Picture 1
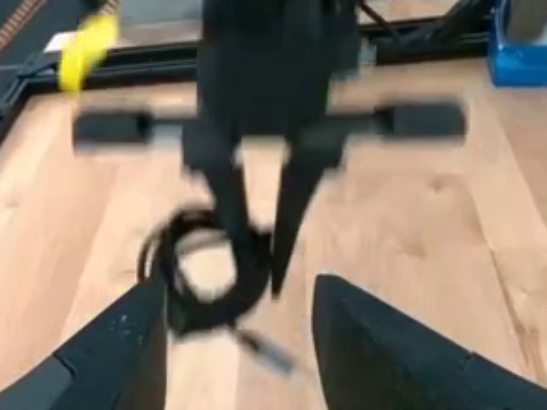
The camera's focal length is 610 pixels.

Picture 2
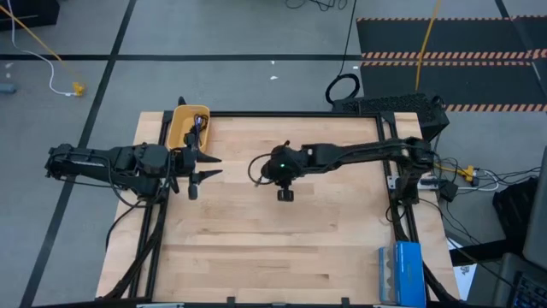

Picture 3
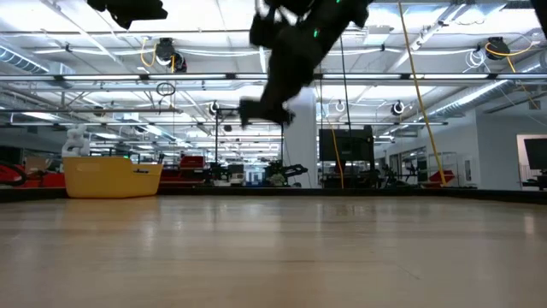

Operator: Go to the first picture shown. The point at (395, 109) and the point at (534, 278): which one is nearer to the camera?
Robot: point at (395, 109)
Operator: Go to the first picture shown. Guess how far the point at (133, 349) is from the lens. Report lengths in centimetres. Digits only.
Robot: 7.4
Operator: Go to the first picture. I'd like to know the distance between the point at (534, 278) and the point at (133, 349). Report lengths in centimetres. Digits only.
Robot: 44.7
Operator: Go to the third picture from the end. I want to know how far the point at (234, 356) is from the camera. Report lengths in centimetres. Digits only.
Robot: 43.1
